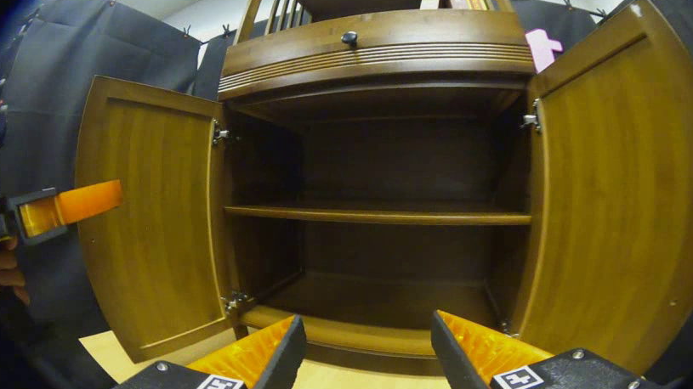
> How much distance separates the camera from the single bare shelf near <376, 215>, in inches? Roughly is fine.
15 inches.
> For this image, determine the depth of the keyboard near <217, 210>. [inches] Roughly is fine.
Not in view.
